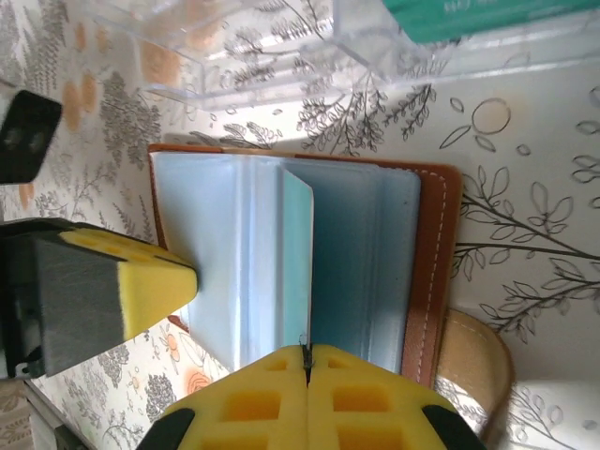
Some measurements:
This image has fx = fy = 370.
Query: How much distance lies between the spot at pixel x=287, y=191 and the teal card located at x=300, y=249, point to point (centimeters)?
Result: Just about 2.3 cm.
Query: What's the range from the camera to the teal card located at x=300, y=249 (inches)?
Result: Estimated at 4.8 in.
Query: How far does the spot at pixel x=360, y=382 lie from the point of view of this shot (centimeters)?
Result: 7.1 cm from the camera.
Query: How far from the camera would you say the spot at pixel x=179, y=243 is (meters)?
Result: 0.191 m from the camera.
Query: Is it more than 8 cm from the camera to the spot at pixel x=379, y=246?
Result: Yes
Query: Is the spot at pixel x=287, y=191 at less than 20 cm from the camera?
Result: Yes
